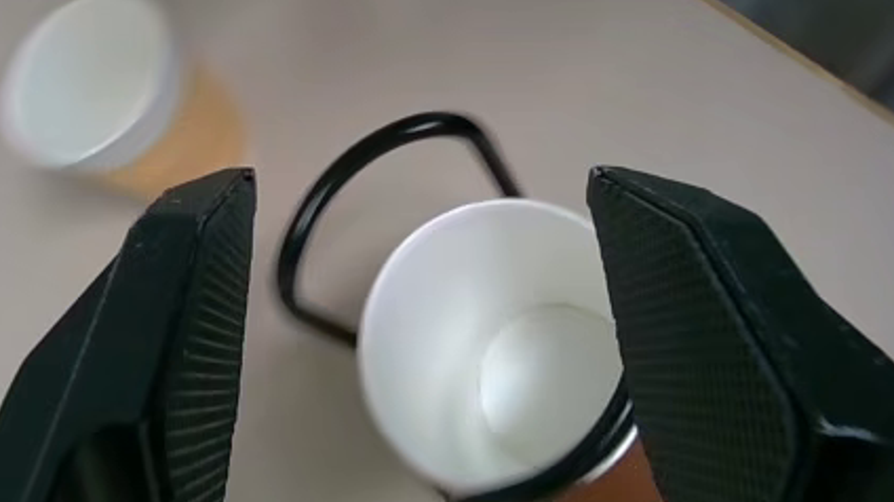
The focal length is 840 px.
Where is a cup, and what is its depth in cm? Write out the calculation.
Position in the image: (112, 45)
Endpoints: (44, 168), (186, 55)
Size in pixels = sqrt((186 - 44)**2 + (168 - 55)**2) = 181 px
Actual size ~ 6.6 cm
Depth = focal length * actual size / size in pixels = 840 * 6.6 / 181 = 30.6 cm
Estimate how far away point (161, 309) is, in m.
0.07
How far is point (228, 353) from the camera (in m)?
0.08
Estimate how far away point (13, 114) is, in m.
0.32
